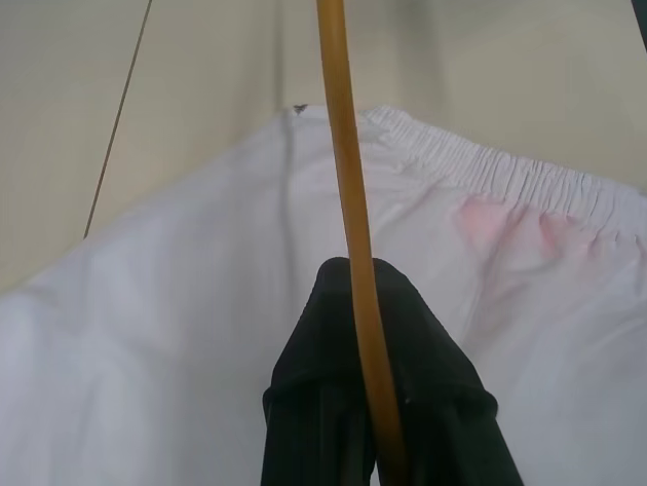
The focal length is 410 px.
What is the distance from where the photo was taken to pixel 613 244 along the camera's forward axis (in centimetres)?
22.3

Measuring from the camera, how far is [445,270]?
0.719ft

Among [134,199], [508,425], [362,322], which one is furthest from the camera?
[134,199]

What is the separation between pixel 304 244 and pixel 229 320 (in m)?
0.058

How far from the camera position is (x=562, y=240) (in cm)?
22.3

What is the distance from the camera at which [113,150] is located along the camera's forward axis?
0.951 ft

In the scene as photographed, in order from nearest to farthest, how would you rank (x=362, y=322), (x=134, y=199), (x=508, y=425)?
(x=362, y=322) < (x=508, y=425) < (x=134, y=199)

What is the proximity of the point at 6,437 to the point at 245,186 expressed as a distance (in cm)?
18.5

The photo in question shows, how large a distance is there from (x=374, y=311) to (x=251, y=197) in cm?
18.1

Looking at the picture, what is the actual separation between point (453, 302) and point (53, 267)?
9.48 inches

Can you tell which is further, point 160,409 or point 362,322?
point 160,409

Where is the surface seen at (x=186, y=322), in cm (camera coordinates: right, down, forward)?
(-7.5, 4.3, 22.0)

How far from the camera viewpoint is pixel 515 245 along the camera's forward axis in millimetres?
222

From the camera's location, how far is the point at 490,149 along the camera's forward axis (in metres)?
0.242

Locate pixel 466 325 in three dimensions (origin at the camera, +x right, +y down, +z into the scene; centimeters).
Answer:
(7.6, 4.4, 21.3)

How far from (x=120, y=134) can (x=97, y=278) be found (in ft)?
0.387

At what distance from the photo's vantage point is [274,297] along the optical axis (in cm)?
21.9

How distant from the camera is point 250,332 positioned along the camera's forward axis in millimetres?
216

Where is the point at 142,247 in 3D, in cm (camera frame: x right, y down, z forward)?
(-10.7, 0.2, 23.9)

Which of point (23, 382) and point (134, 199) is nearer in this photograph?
point (23, 382)

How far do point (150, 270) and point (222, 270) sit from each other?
0.042m

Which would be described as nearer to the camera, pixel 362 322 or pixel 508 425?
pixel 362 322

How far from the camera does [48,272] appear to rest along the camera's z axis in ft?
0.814
